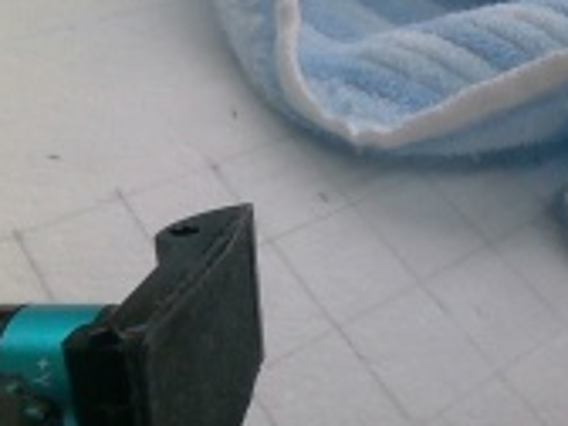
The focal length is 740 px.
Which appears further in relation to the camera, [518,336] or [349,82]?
[349,82]

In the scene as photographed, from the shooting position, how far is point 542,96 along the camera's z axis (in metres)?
0.151

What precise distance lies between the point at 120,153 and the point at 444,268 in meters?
0.072

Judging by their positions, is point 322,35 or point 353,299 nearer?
point 353,299

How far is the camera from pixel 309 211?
155 mm

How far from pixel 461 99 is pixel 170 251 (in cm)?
8.5

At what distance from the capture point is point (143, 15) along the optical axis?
19.6 cm

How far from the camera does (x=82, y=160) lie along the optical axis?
16.1 cm

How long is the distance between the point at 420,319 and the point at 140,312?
75 millimetres

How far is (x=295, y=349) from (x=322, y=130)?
0.185ft

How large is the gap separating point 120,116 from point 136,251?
3.9cm

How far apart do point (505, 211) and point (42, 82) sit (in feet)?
0.351

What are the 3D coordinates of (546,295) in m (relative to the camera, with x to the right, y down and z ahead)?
(0.054, 0.017, 0.144)

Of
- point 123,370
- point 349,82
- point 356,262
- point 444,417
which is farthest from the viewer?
point 349,82

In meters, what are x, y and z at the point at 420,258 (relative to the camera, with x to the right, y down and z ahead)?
(0.028, 0.009, 0.149)

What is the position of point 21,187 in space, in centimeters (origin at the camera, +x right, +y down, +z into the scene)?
(-4.9, -0.5, 15.5)

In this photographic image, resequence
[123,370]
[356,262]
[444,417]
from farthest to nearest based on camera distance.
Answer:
1. [356,262]
2. [444,417]
3. [123,370]

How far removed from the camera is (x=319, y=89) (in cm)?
16.8

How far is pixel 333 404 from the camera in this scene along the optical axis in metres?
0.126

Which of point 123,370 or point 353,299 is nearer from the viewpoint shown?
point 123,370

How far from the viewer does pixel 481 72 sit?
161 mm

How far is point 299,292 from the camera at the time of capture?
0.141m

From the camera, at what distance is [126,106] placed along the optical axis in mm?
173
